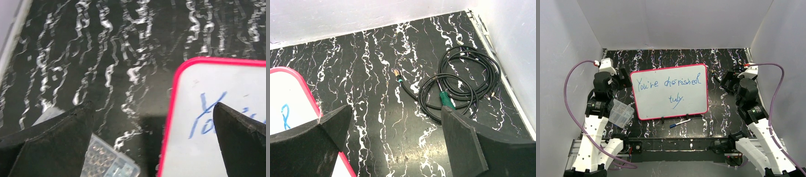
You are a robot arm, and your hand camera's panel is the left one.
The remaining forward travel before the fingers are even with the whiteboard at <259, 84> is 2.2 in.
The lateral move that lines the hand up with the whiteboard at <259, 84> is 4.6 in right.
